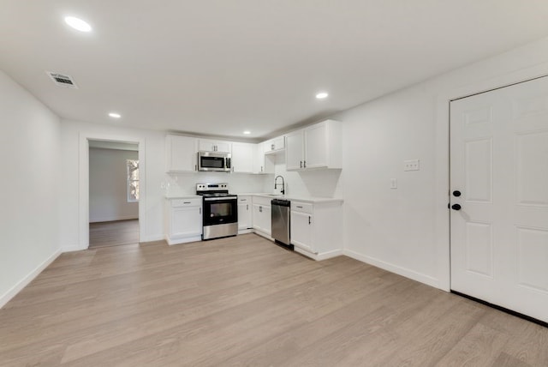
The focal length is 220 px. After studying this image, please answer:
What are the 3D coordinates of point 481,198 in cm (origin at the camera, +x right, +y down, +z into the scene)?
(204, 15, 215)

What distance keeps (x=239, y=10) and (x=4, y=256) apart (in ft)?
10.7

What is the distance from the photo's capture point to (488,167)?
82.7 inches

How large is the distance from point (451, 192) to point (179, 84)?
10.7ft

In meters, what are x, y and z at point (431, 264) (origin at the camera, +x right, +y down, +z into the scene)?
(1.81, 0.92, 2.49)

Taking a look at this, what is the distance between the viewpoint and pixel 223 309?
2.09 m

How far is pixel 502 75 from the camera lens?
2006 mm

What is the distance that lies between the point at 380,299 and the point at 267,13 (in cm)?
270

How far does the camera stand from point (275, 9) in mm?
1448

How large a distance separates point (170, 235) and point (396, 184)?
4007 millimetres

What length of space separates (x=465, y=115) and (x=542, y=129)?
0.56 meters

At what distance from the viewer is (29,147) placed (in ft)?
9.07

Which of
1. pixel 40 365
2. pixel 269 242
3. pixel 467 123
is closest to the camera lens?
pixel 40 365

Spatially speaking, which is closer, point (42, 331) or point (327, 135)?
point (42, 331)

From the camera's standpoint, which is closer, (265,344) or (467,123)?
(265,344)

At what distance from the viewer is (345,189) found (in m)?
3.56

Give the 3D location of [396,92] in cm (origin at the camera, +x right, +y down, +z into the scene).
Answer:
(158, -118, 282)

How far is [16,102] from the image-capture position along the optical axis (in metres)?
2.46

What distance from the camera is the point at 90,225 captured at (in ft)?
21.2

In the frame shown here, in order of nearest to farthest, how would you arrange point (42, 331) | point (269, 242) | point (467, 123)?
point (42, 331) < point (467, 123) < point (269, 242)

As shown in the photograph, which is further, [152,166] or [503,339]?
[152,166]

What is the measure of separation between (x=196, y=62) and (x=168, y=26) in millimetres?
478

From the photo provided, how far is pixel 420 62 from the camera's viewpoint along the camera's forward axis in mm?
2127
